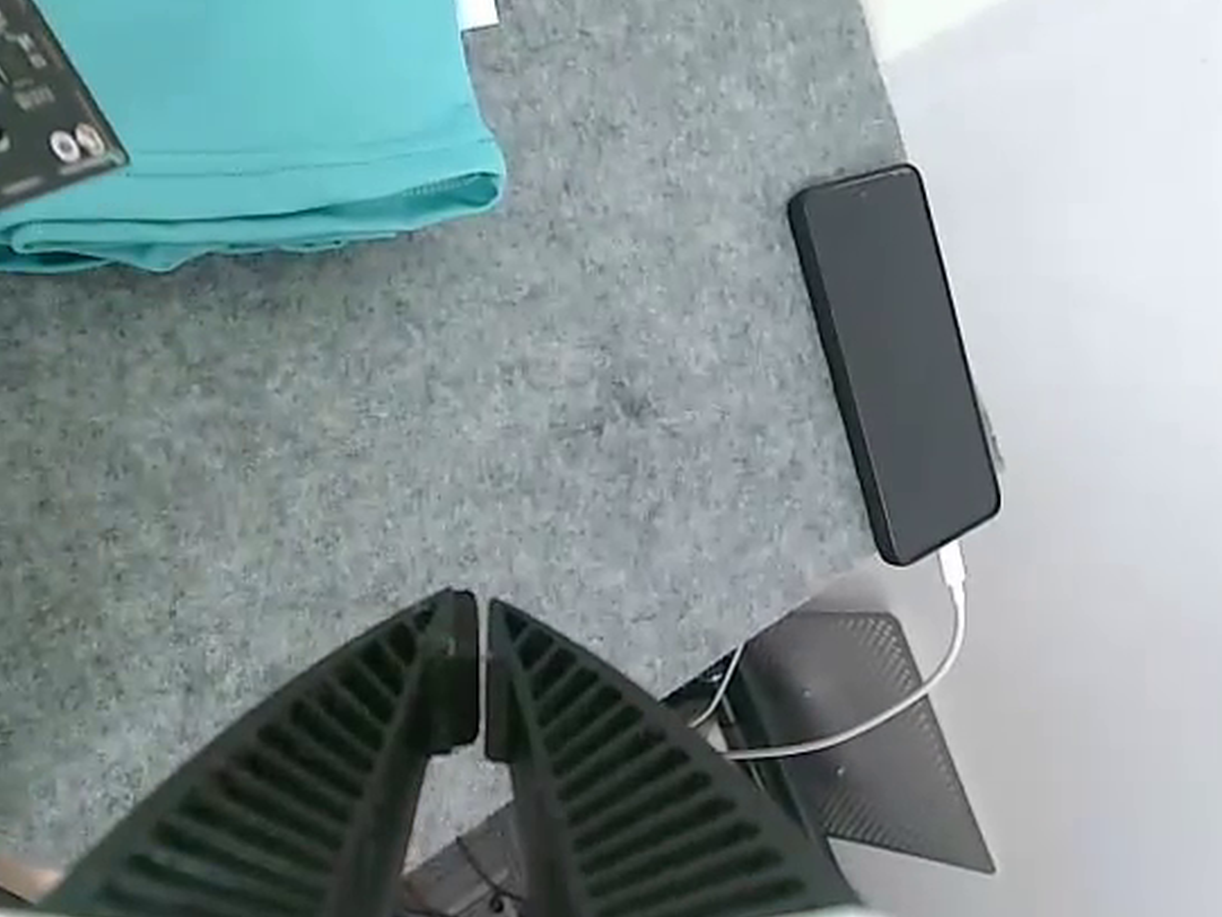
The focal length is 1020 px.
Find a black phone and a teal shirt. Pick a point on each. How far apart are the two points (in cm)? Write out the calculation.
Black phone: pixel (897, 362), depth ~ 44.3 cm
Teal shirt: pixel (217, 73), depth ~ 26.3 cm
Offset in the image plane ~ 24.3 cm
Depth offset = 44.3 - 26.3 = 18.0 cm
Straight-line distance = sqrt(offset in the image plane**2 + depth offset**2) = sqrt(24.3**2 + 18.0**2) = 30.2 cm
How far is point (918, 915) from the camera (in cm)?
113.9
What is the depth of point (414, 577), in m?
0.32
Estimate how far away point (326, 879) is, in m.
0.09
